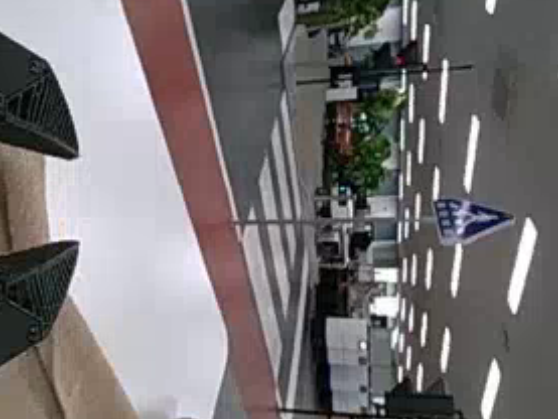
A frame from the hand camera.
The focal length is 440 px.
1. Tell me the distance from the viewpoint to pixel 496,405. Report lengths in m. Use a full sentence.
The range from the camera to pixel 496,405 is 6.14 m.
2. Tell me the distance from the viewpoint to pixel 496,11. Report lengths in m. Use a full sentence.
The range from the camera to pixel 496,11 is 5.52 m.
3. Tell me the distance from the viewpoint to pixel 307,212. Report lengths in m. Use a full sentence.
The range from the camera to pixel 307,212 is 8.02 m.
